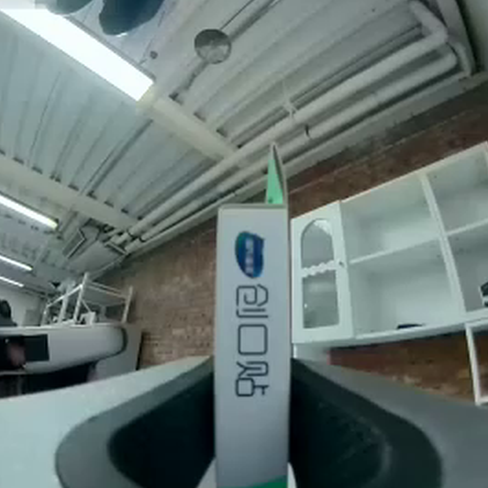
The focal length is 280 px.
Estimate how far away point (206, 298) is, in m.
2.351
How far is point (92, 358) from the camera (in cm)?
18.6
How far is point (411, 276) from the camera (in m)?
1.193
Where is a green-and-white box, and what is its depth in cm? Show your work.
Pixel: (250, 380)
Edge pixels: (215, 348), (290, 348)
Size in pixels = 290 − 215 = 75 px
Real size ≈ 2.6 cm
Depth = focal length × real size / size in pixels = 280 × 2.6 / 75 = 9.7 cm
